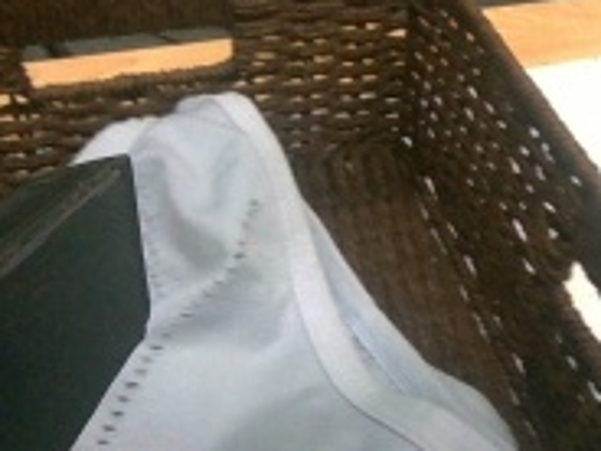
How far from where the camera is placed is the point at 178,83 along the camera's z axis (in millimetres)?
316

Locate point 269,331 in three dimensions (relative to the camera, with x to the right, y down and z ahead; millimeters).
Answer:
(-9, 35, 249)

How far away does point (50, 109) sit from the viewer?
0.309 metres

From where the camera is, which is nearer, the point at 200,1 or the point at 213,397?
the point at 213,397

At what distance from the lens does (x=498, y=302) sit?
28.9 centimetres

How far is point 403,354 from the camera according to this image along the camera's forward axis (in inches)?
9.95

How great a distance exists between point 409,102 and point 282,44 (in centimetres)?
7.2

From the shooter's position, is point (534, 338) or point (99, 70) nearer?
point (534, 338)

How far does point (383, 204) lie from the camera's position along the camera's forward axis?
0.349m

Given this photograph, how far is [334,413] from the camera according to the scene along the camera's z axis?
0.221m

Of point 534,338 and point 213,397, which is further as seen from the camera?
point 534,338

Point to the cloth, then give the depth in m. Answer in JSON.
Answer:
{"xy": [276, 393], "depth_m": 0.237}

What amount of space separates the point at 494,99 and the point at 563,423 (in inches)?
4.77

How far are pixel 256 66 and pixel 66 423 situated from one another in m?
0.252

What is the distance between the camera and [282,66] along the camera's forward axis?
0.320 metres

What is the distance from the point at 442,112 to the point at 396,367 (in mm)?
117

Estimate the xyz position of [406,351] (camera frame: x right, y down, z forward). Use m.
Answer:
(0.038, 0.045, 0.254)

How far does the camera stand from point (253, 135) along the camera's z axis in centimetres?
26.7
